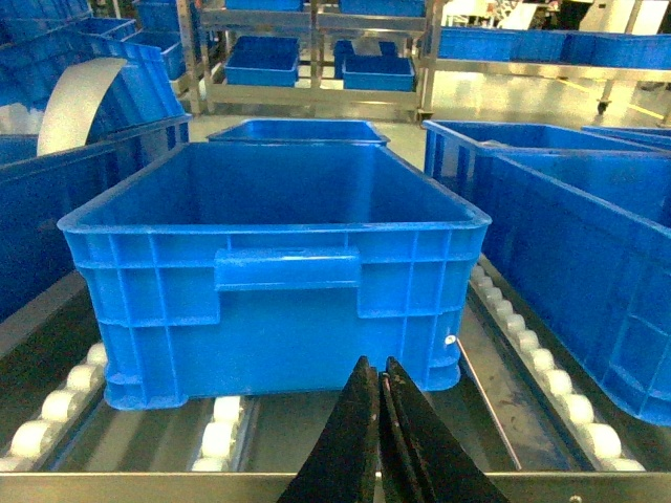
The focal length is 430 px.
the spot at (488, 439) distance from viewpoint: 34.3 cm.
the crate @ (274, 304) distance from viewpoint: 32.0 cm.
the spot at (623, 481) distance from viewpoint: 28.7 cm.
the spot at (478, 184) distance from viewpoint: 72.7 cm.
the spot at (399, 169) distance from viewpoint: 55.5 cm.
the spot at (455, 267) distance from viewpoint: 32.9 cm.
